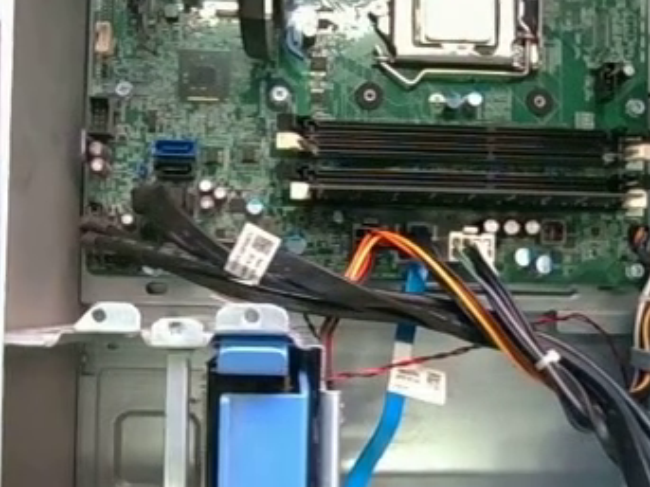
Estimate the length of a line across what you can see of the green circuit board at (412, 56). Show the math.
True span ≈ 24.3 cm
Edge pixels: (91, 56), (647, 56)
Span in the image = 647 - 91 = 556 px
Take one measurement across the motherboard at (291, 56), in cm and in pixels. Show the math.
True span ≈ 24.3 cm
Edge pixels: (91, 56), (647, 56)
Span in the image = 647 - 91 = 556 px
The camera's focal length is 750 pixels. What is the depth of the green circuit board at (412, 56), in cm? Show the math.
Depth = focal length * true span / span in the image = 750 * 24.3 / 556 = 32.8 cm
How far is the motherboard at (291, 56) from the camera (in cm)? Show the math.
Depth = focal length * true span / span in the image = 750 * 24.3 / 556 = 32.8 cm
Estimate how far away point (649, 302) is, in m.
0.315
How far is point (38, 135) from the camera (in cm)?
26.2
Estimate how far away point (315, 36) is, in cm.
32.3
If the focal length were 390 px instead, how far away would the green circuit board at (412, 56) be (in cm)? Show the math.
Depth = focal length * true span / span in the image = 390 * 24.3 / 556 = 17.0 cm
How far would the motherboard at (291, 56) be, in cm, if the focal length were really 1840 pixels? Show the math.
Depth = focal length * true span / span in the image = 1840 * 24.3 / 556 = 80.4 cm
